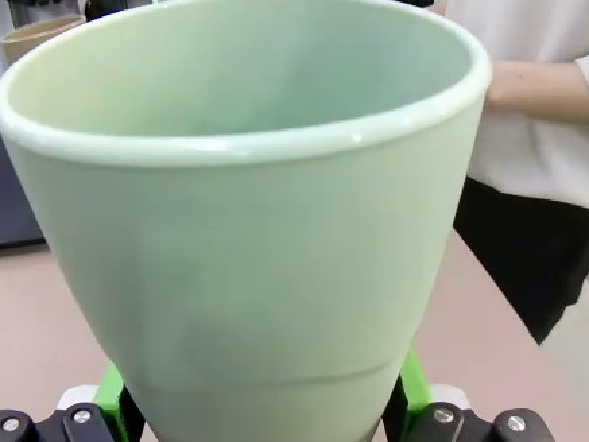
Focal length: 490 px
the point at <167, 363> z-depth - 7.3 cm
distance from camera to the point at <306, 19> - 10.5 cm
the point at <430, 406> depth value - 10.3 cm
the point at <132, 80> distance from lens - 10.0 cm
